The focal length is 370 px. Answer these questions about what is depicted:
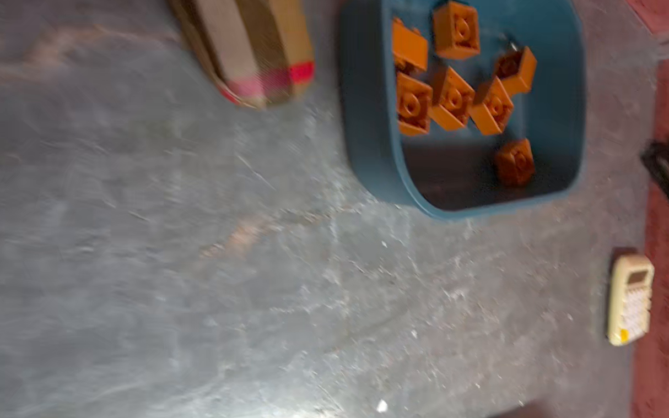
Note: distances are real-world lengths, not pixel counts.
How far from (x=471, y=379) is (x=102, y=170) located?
335mm

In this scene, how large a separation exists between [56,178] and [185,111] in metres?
0.064

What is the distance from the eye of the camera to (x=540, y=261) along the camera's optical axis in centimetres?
40.7

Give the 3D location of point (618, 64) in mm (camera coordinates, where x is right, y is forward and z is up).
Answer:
(428, 517, 204)

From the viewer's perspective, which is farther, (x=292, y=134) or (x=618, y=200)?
(x=618, y=200)

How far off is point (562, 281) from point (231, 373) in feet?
1.359

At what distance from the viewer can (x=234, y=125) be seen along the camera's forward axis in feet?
0.747

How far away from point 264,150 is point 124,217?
0.080 metres

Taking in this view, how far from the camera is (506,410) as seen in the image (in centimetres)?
37.5

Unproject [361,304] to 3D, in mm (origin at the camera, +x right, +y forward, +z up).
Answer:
(22, 273, -67)

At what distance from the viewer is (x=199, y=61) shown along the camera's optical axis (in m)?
0.209

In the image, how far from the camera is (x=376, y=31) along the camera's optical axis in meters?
0.207

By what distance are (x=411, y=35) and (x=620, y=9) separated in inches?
19.22

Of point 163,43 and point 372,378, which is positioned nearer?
point 163,43

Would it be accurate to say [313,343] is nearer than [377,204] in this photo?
Yes

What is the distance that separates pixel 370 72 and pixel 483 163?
177 millimetres

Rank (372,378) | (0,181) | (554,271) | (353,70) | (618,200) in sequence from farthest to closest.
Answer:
1. (618,200)
2. (554,271)
3. (372,378)
4. (353,70)
5. (0,181)

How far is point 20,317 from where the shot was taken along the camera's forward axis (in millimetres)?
181

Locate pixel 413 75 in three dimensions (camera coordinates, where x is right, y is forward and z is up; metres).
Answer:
(0.064, 0.294, 0.097)

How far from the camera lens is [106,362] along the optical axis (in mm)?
195

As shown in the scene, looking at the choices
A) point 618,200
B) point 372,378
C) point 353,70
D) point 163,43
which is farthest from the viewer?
point 618,200

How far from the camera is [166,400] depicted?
20.8cm

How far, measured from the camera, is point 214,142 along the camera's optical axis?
8.74 inches
